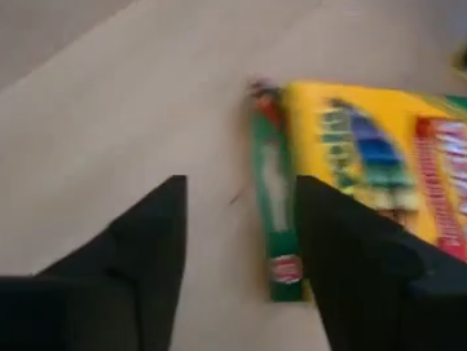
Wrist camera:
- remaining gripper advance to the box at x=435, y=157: 3.2 centimetres
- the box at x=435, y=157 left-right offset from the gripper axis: 6.9 centimetres right
